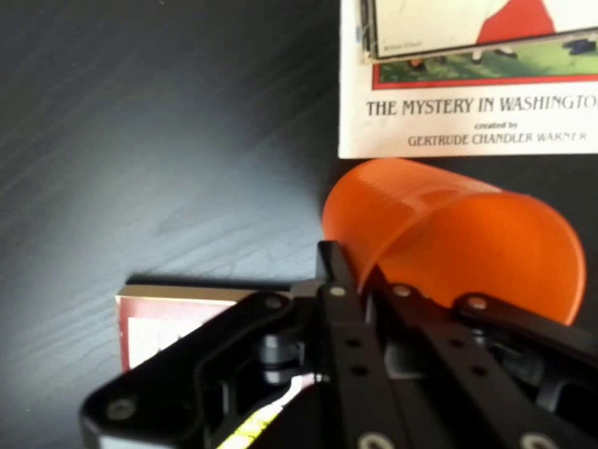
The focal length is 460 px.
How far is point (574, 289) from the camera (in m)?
0.155
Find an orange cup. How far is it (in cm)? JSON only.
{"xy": [463, 237], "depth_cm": 21.1}
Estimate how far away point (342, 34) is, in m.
0.202
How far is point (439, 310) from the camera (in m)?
0.121
